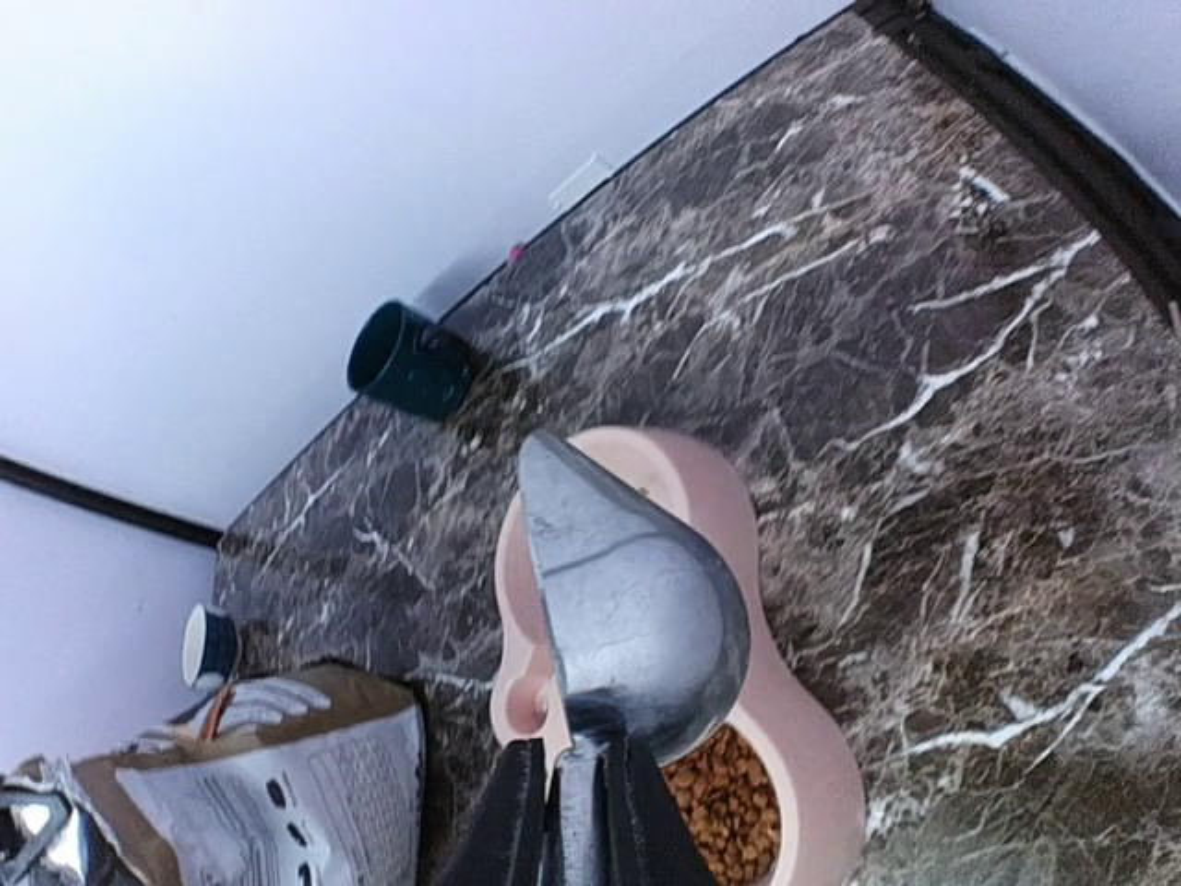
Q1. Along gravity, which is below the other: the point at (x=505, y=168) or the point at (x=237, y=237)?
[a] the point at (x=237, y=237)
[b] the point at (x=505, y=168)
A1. [b]

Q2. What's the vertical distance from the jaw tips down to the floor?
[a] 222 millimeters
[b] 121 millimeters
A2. [a]

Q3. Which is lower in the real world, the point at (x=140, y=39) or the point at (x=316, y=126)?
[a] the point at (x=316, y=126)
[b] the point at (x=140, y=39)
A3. [a]

